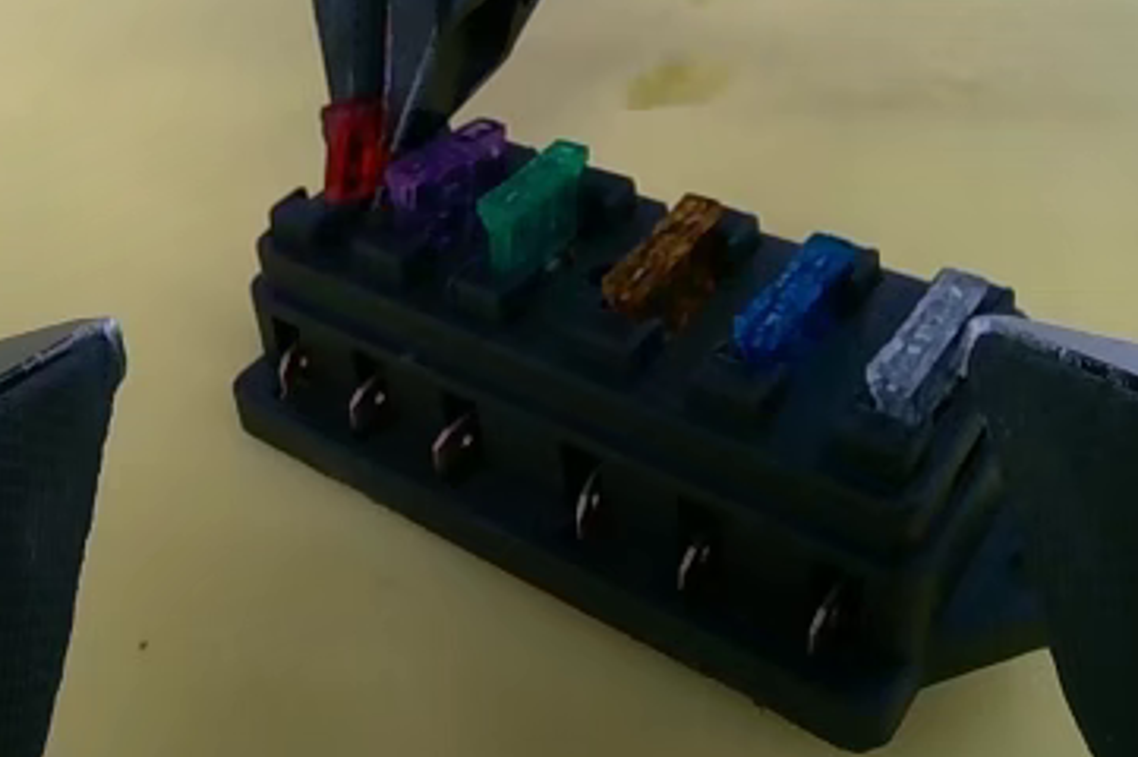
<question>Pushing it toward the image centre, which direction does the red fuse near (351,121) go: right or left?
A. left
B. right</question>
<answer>B.</answer>
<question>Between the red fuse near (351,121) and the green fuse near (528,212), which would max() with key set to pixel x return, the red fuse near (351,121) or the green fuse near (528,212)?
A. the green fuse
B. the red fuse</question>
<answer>A.</answer>
